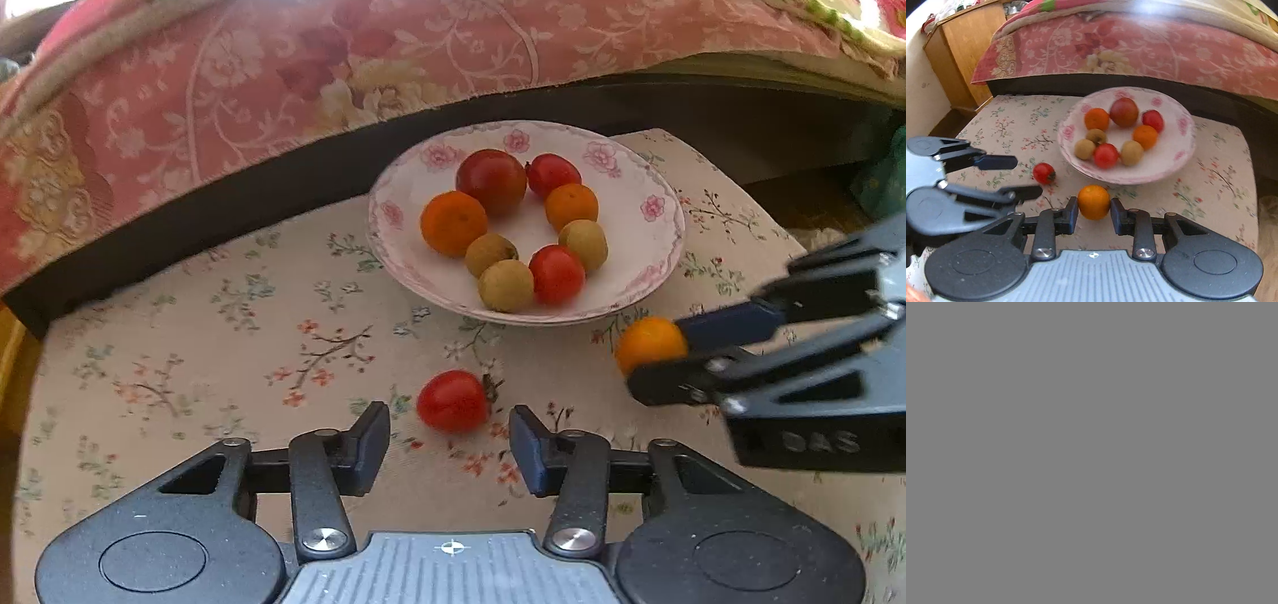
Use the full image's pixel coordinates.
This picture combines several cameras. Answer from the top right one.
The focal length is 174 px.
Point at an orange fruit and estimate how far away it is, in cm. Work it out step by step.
Location: (1093, 202)
Edges: (1093, 184), (1093, 220)
Apparent size = 220 − 184 = 36 px
Actual size ≈ 3.0 cm
Distance = focal length × actual size ÷ apparent size = 174 × 3.0 ÷ 36 = 14.5 cm
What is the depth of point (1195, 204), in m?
0.17
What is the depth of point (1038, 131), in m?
0.28
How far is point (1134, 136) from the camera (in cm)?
21.1
